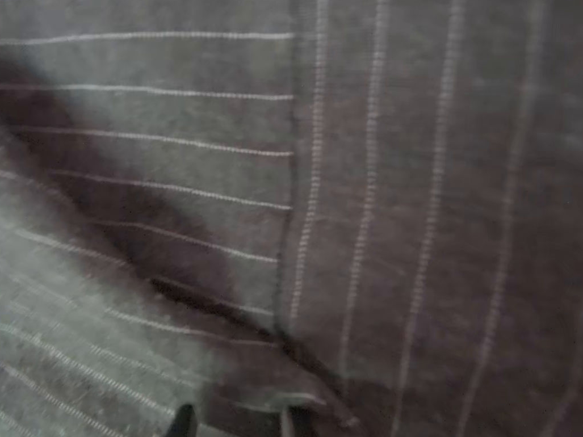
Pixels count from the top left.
(1) on the wrist cam picture how far up or down is the pinstriped cloth at pixel (244, 146) from where the fingers aim
No need to be exact.
Solution: Nudge it 0.06 m up.
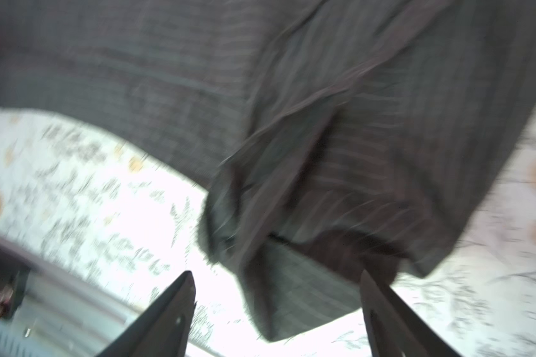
(2) on the wrist cam picture how far up or down is the pinstriped cloth at pixel (340, 98) from where the fingers aim
No need to be exact.
Solution: Nudge it 0.05 m up.
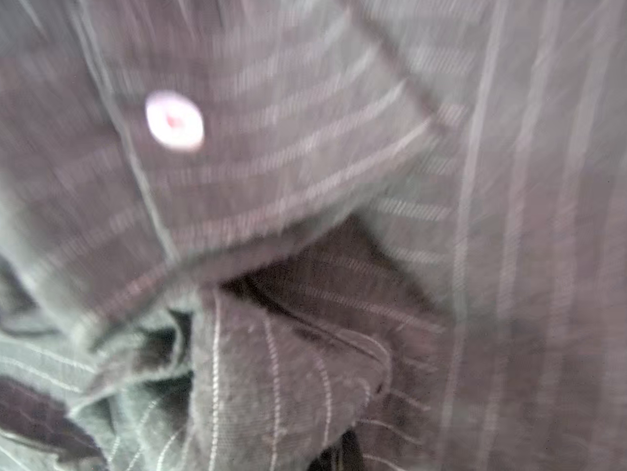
(3) on the wrist cam picture how far up or down is the pinstriped cloth at pixel (472, 246) from where the fingers aim
No need to be exact.
Solution: Nudge it 0.05 m up.
